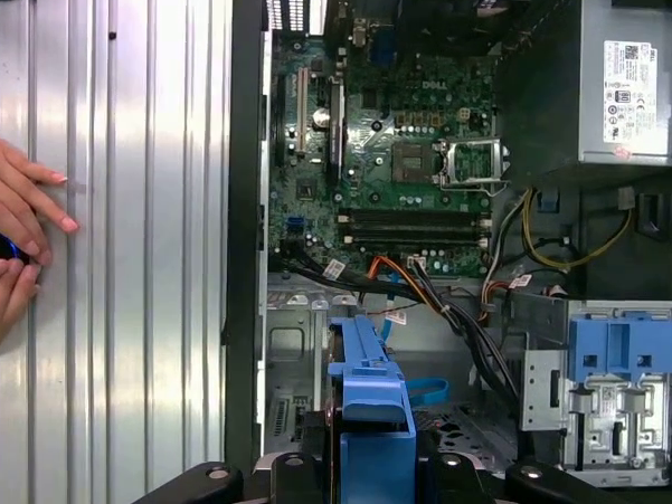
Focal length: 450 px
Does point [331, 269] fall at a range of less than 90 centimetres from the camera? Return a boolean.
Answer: true
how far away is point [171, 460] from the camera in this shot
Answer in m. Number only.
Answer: 0.464
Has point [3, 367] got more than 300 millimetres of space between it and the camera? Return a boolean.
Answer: true
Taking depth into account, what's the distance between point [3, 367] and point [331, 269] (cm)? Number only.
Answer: 36.3
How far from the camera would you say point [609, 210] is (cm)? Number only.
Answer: 44.1
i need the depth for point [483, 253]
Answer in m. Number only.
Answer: 0.471
